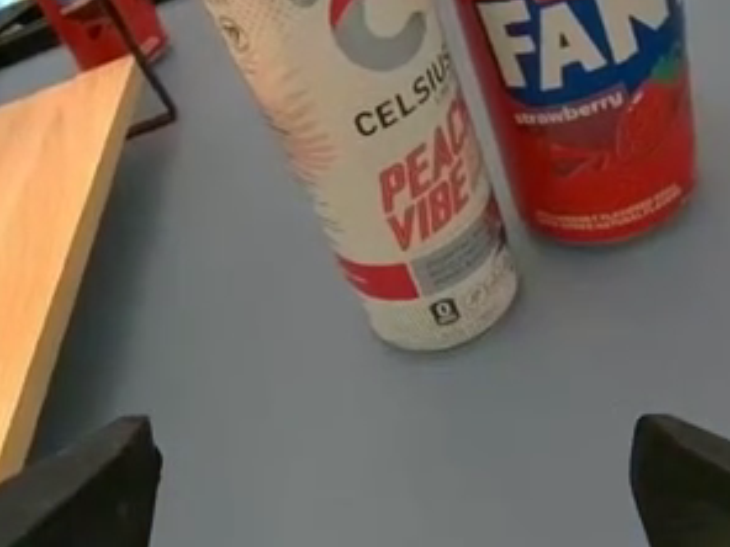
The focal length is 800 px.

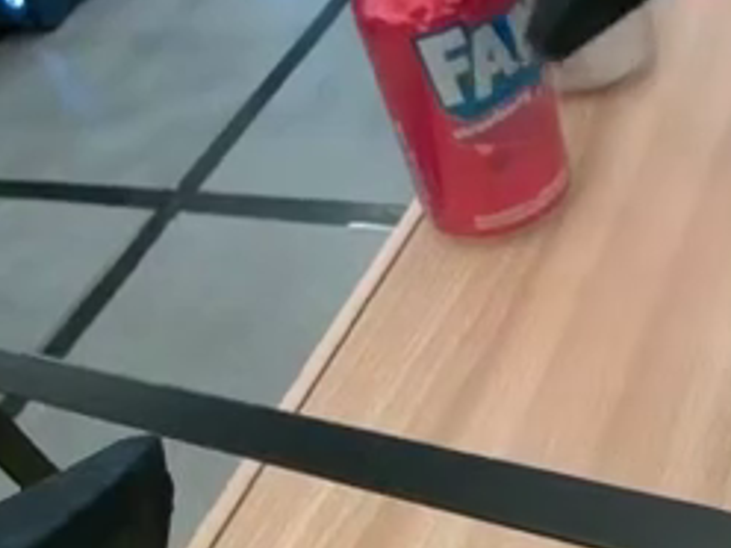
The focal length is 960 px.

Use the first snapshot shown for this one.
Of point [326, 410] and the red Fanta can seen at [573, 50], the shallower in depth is the red Fanta can seen at [573, 50].
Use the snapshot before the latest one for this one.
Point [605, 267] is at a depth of 30.3 cm.
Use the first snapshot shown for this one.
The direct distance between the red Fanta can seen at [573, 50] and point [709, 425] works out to 12.1 cm.
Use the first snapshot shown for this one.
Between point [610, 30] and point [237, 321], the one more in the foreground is point [610, 30].
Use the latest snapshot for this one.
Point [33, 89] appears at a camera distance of 310.5 cm.
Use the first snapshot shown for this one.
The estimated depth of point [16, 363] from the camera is 30.0 cm.
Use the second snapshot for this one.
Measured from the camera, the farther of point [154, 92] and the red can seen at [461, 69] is point [154, 92].
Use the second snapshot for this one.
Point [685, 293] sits 36.3 cm from the camera.
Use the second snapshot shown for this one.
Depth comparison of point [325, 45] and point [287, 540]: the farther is point [325, 45].
